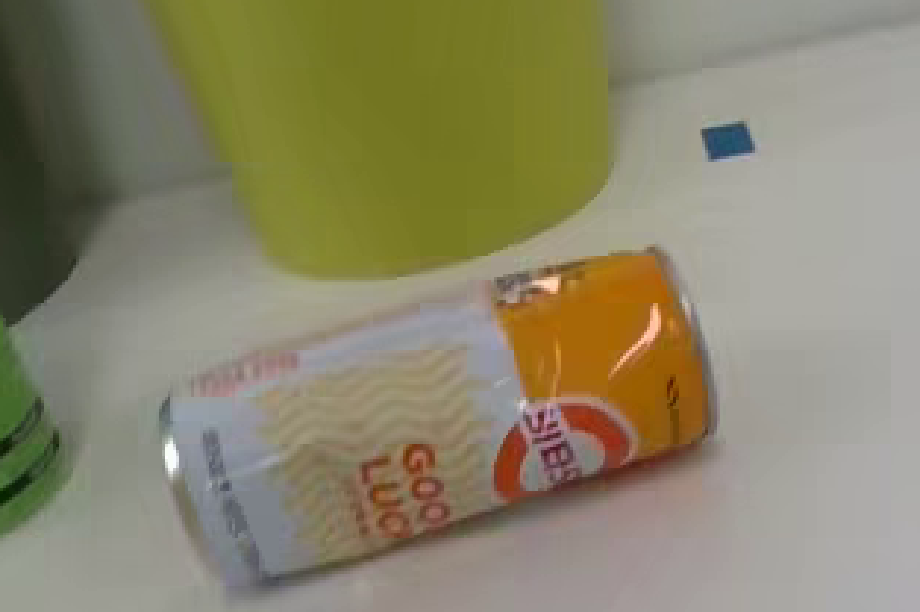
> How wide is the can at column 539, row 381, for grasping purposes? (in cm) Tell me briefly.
Looks like 5.5 centimetres.
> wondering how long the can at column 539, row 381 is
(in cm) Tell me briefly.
My estimate is 13.0 centimetres.
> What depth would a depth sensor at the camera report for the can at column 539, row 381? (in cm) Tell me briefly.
It's about 27.7 centimetres away.
